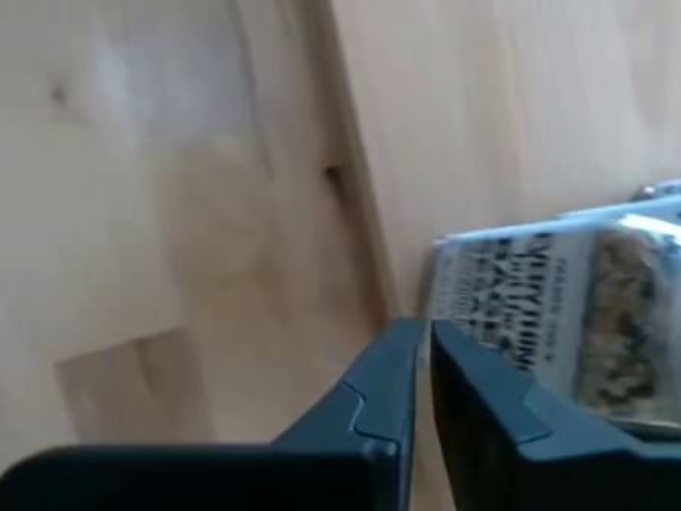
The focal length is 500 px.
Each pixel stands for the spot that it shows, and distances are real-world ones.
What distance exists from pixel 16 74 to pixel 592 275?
190mm

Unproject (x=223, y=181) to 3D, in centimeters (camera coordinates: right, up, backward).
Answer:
(-4.4, 2.8, -19.5)

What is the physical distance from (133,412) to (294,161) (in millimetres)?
110

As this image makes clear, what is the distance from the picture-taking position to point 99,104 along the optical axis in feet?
0.60

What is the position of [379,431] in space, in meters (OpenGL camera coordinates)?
(0.005, -0.021, -0.060)

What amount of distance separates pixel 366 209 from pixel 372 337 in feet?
0.21

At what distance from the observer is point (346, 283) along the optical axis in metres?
0.21

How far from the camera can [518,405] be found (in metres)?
0.07

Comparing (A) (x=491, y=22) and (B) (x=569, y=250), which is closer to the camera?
(B) (x=569, y=250)

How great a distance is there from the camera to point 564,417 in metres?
0.06

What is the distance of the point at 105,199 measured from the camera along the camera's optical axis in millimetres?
183

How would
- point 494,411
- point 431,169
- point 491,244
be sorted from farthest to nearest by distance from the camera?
1. point 431,169
2. point 491,244
3. point 494,411

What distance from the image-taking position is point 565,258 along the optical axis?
0.351 feet

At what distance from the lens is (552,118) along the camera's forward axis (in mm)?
187

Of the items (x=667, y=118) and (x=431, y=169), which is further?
(x=667, y=118)

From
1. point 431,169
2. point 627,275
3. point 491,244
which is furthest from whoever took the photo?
point 431,169

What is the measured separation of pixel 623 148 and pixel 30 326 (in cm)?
23.0

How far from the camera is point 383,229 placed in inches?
6.52

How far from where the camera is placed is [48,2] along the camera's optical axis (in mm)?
179

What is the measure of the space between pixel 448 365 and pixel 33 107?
16.8 centimetres

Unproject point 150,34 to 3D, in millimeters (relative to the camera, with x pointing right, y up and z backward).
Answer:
(-69, 81, -189)

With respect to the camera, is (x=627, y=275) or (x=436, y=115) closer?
(x=627, y=275)

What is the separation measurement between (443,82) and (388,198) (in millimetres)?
47
